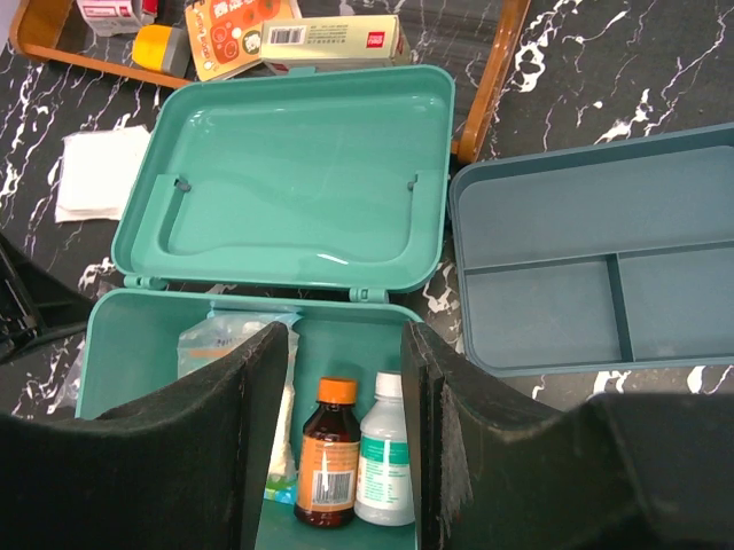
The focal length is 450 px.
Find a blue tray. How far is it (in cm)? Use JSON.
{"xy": [594, 251], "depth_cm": 33.0}
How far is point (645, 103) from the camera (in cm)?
33.6
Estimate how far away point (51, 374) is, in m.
0.434
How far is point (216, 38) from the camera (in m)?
0.420
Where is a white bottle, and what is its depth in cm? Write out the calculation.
Position in the image: (383, 503)
Edge pixels: (384, 372), (384, 525)
Span in the image = 525 - 372 = 153 px
True span ≈ 10.0 cm
Distance from the camera = focal length · true span / span in the image = 450 · 10.0 / 153 = 29.4 cm
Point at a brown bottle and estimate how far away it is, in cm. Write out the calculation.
Position in the image: (329, 452)
Edge pixels: (323, 527), (335, 377)
Span in the image = √((335 - 323)² + (527 - 377)²) = 150 px
True span ≈ 10.1 cm
Distance from the camera = focal length · true span / span in the image = 450 · 10.1 / 150 = 30.3 cm
